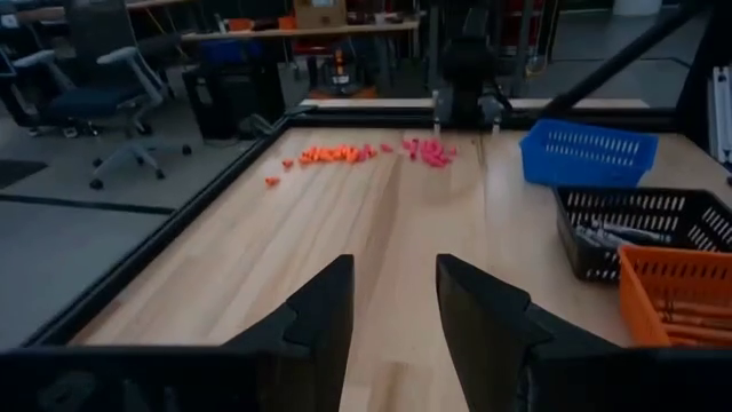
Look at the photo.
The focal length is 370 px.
<question>Along the approach axis only, how far from the fingertips to the black tray at pixel (682, 213)? [mm]</question>
<answer>I'd say 275 mm.</answer>
<question>Which side of the fingers is the black tray at pixel (682, 213) on, and how far over? [mm]</question>
<answer>328 mm right, more or less.</answer>
